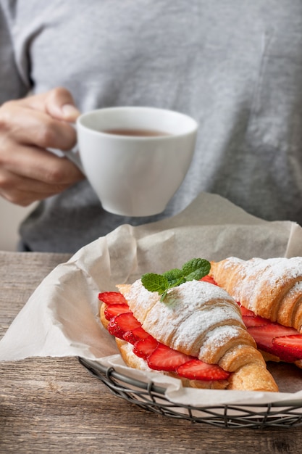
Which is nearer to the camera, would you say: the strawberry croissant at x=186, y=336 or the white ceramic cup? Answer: strawberry croissant
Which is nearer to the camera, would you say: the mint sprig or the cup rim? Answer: mint sprig
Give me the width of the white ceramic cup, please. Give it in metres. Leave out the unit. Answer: 0.096
